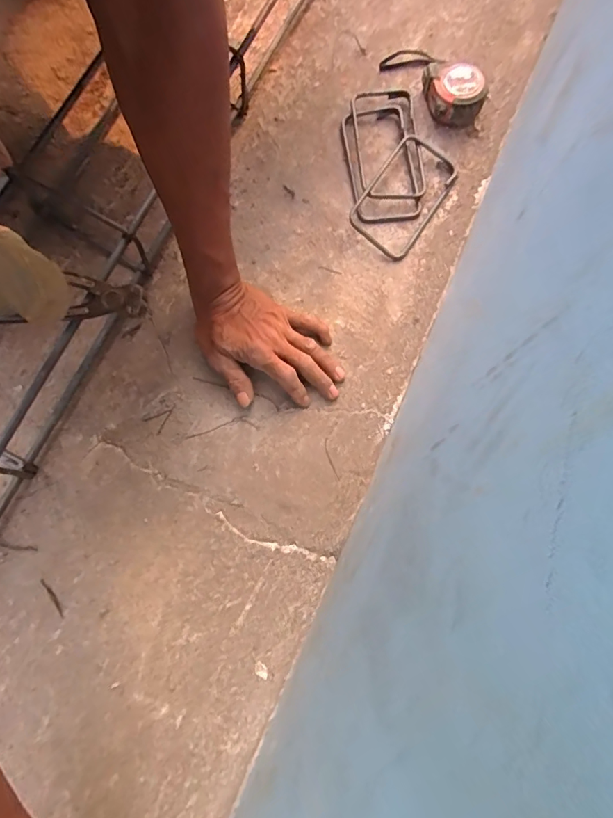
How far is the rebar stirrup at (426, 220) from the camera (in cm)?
53.2
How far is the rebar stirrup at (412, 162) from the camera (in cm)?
54.1
